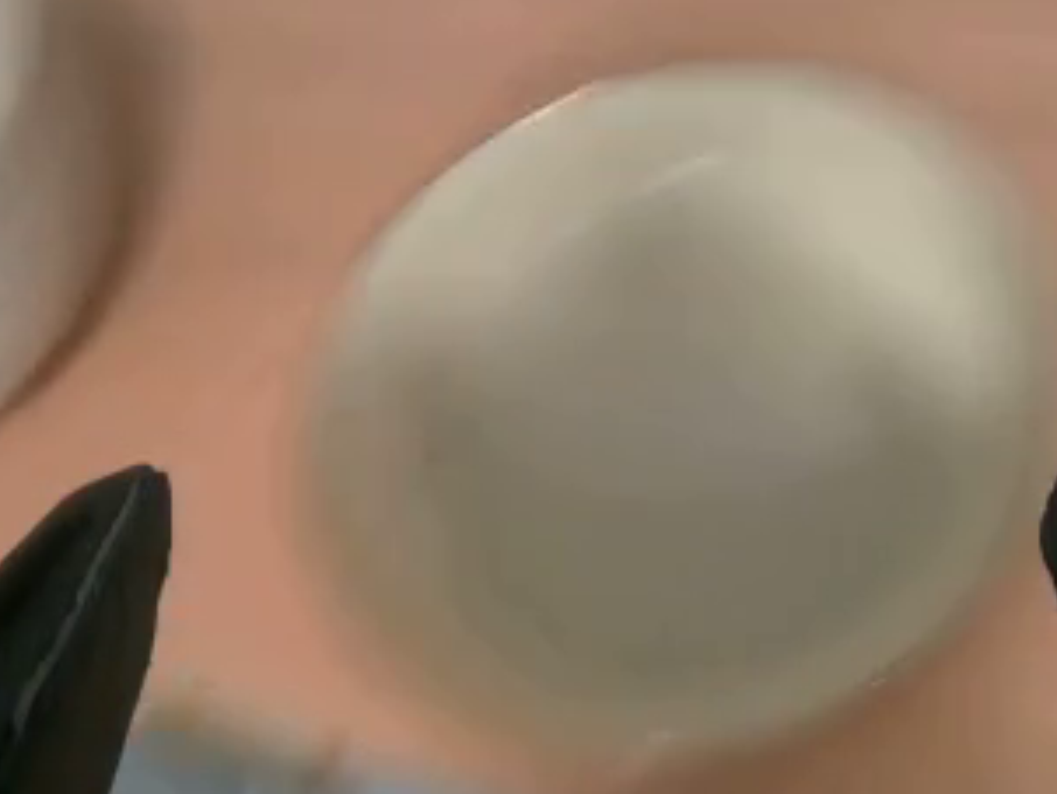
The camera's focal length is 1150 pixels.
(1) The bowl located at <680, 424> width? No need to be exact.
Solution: That'd be about 0.14 m.
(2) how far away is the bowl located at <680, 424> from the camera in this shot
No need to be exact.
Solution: It's 0.21 m away.
